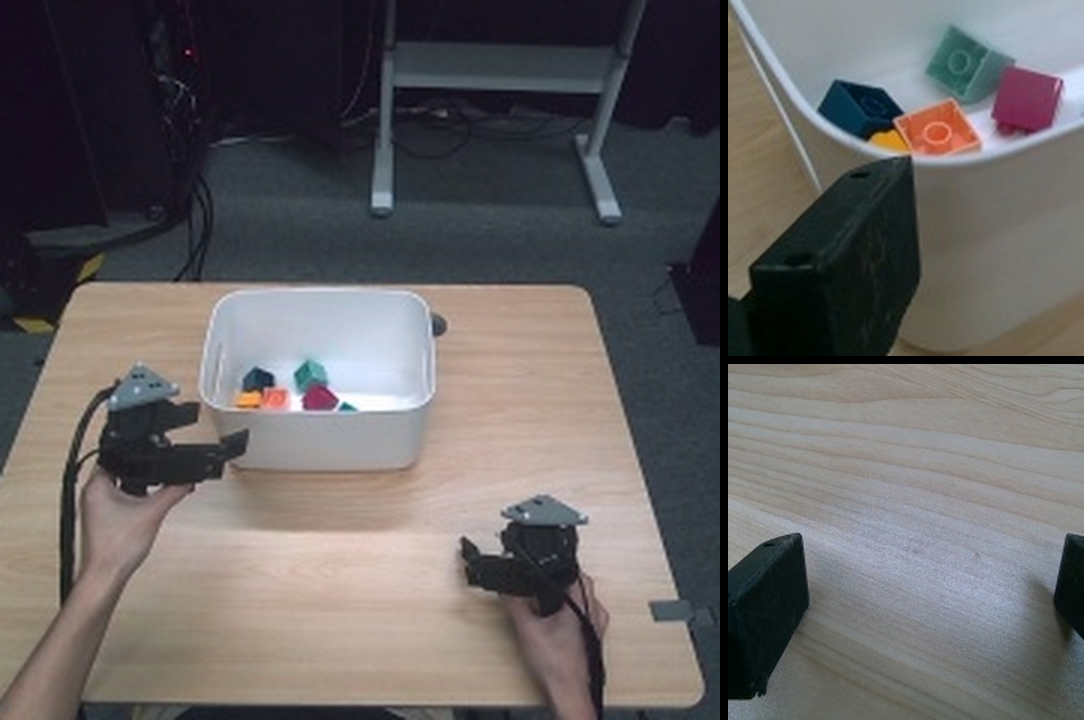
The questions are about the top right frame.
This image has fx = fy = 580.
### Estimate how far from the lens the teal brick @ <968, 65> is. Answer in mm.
310 mm

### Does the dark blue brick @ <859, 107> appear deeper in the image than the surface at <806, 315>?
yes

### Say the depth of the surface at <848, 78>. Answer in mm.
323 mm

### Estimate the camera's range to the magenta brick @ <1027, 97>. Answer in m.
0.290 m

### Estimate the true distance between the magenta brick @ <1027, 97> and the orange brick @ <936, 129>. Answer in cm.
5.0 cm

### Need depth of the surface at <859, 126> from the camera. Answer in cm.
28.5 cm

